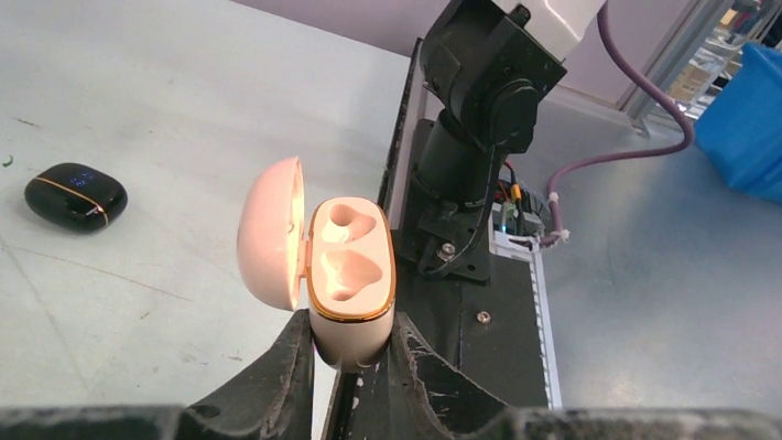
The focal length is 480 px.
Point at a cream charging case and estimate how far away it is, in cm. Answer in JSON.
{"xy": [339, 256], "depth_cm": 12.6}
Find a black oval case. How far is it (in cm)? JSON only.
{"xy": [74, 195], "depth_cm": 28.5}
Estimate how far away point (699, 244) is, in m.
0.461
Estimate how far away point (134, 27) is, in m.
0.479
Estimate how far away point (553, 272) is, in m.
0.378
